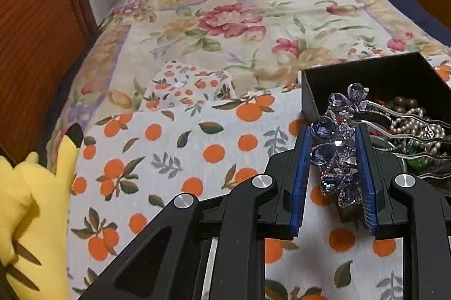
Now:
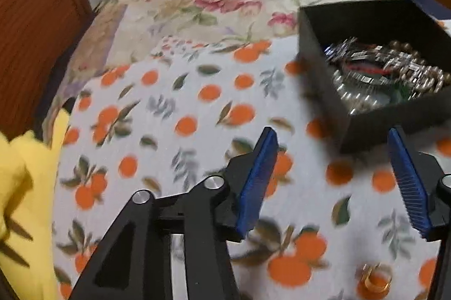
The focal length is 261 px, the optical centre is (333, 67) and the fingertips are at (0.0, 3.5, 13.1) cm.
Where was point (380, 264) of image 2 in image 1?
out of view
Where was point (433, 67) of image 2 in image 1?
[438, 125]
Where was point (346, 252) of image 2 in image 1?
out of view
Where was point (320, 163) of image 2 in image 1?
[323, 230]
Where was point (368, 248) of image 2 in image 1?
out of view
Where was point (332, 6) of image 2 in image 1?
[336, 65]
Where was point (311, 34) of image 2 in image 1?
[312, 97]
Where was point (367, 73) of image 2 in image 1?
[371, 135]
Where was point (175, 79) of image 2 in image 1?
[178, 136]
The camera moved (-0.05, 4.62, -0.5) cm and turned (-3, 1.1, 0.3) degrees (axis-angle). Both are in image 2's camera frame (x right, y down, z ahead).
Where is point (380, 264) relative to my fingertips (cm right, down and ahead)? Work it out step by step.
In image 1: out of view, so can't triangulate
Depth by eye ≈ 13.3 cm
Right of the camera ≈ 3.1 cm
Down from the camera ≈ 13.0 cm
Offset = (right, down, depth) - fingertips = (3.1, 13.0, 13.3) - (0.0, 3.5, 13.1) = (3.1, 9.5, 0.2) cm
Between the fingers? no
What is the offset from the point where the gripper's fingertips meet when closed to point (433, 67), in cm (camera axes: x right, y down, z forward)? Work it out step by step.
In image 1: (438, 125)
Lens distortion: too large to triangulate
Depth by eye ≈ 23.6 cm
Right of the camera ≈ 9.6 cm
Down from the camera ≈ 0.0 cm
Offset = (right, down, depth) - fingertips = (9.6, 0.0, 23.6) - (0.0, 3.5, 13.1) = (9.6, -3.5, 10.5) cm
Between the fingers? no
